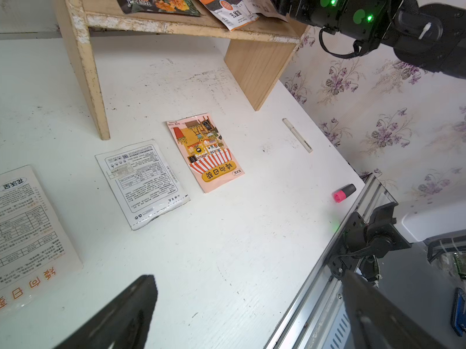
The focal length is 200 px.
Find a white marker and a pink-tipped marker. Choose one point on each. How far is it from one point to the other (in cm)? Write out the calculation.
White marker: at (287, 122), depth ~ 62.6 cm
Pink-tipped marker: at (342, 194), depth ~ 57.2 cm
Difference in the image plane ~ 25.6 cm
Depth difference = 62.6 - 57.2 = 5.4 cm
Straight-line distance = sqrt(difference in the image plane**2 + depth difference**2) = sqrt(25.6**2 + 5.4**2) = 26.2 cm
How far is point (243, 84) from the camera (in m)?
0.594
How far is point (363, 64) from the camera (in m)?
0.623
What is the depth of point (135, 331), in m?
0.080
